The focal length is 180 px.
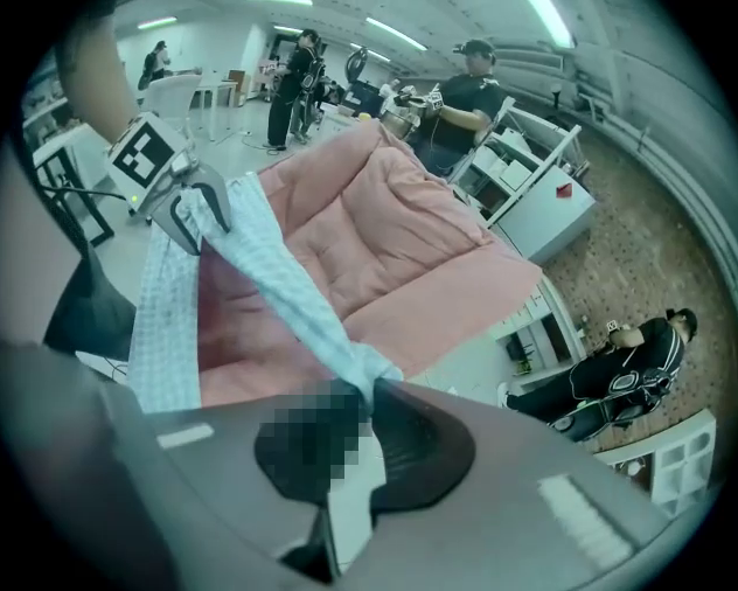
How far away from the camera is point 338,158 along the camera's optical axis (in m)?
0.407

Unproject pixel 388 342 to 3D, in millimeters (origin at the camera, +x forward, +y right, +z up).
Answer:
(241, 27, -67)

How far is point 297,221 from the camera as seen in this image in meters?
0.497

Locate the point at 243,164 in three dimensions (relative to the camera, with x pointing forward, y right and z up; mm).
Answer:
(1357, -1343, 1377)

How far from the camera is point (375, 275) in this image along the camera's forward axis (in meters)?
0.396

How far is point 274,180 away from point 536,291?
1.938m

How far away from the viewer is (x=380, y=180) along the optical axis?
37.2 cm

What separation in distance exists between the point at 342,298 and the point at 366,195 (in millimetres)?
261

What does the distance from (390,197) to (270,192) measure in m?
0.338

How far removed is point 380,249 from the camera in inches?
15.72

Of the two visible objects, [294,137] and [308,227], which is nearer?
[308,227]

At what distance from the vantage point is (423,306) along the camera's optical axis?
0.851ft

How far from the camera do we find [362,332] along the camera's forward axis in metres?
0.287

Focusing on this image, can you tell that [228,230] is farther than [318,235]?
No

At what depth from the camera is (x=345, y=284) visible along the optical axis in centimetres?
42.0

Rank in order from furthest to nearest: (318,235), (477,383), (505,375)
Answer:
(505,375)
(477,383)
(318,235)

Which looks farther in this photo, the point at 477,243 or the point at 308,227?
the point at 308,227

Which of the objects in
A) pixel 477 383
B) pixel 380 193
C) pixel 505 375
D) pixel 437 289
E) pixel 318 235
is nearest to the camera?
pixel 437 289

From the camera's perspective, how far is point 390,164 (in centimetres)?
35.7

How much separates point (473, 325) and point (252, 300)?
0.543 metres

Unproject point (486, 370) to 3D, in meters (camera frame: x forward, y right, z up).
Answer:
(1.282, 1.008, -0.660)

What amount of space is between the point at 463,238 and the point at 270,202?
50.2 centimetres

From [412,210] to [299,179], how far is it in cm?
33.7
